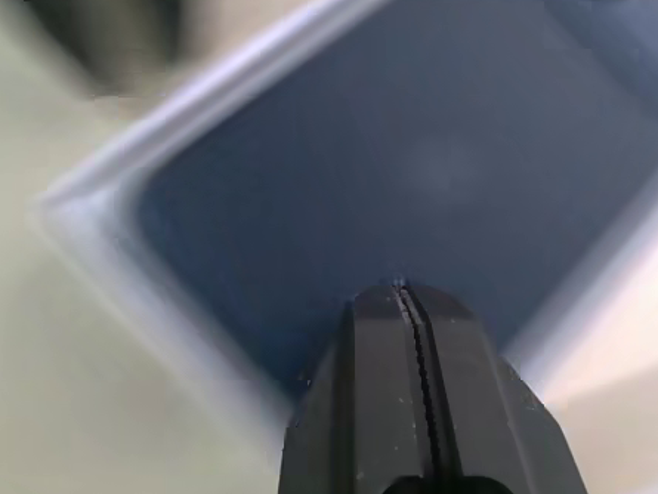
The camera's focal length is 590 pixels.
1. what is distance of point (383, 358) to the camera
Use millimeters.
roughly 70 mm
2. What's the z-distance of point (638, 107) from the camera, in millimeters?
roughly 129 mm
3. If I'm looking through this camera, how far away is point (620, 206), in millimeters?
roughly 119 mm
4. Range to point (578, 33), in millimeters?
roughly 132 mm
